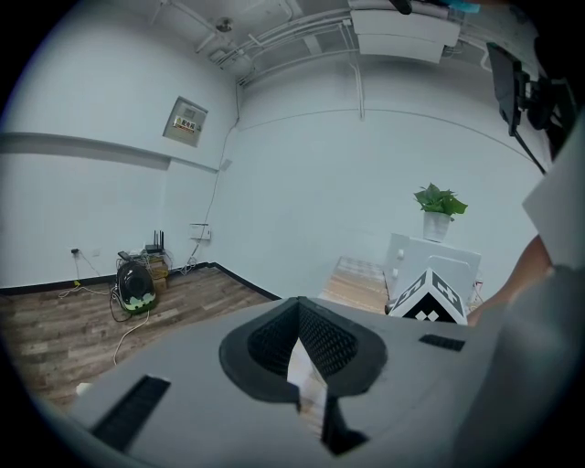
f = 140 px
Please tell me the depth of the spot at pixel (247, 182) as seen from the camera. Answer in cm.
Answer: About 159.9 centimetres
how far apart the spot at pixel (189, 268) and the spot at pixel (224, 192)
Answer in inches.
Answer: About 46.6 inches
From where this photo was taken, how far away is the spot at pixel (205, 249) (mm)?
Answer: About 1820 millimetres
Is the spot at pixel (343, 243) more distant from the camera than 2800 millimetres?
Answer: No
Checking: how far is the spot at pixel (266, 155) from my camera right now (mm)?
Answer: About 1465 millimetres
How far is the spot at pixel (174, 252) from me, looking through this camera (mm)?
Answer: About 1425 millimetres
